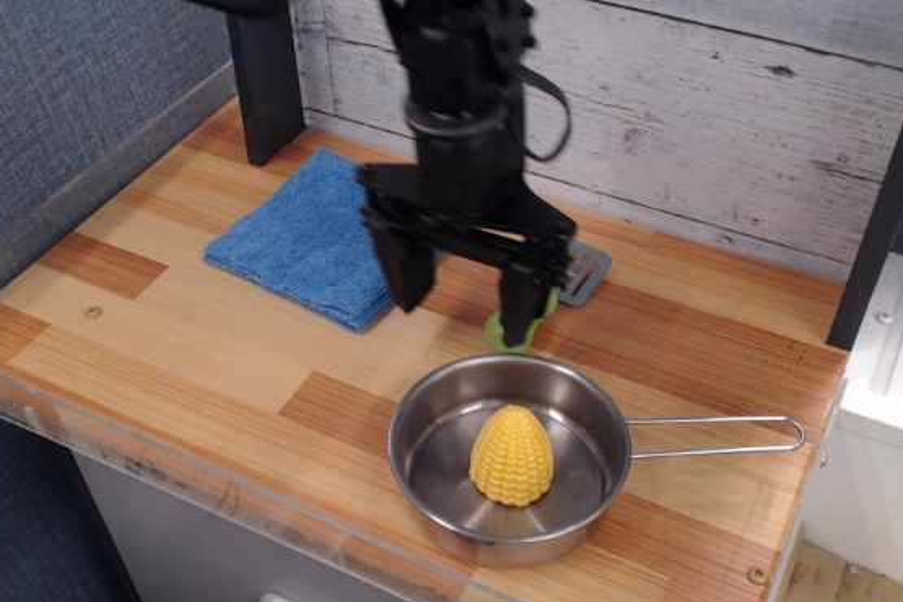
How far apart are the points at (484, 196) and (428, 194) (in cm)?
2.3
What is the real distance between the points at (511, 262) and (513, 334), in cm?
3.9
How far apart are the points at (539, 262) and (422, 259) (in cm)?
7.4
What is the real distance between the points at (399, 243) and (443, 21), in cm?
10.7
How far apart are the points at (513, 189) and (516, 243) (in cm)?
2.3
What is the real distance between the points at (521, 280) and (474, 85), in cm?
8.5
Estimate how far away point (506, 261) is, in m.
0.411
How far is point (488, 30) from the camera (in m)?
0.344
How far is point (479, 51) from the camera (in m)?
0.356
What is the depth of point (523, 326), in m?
0.427
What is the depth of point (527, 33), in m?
0.377
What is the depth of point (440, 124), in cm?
37.2
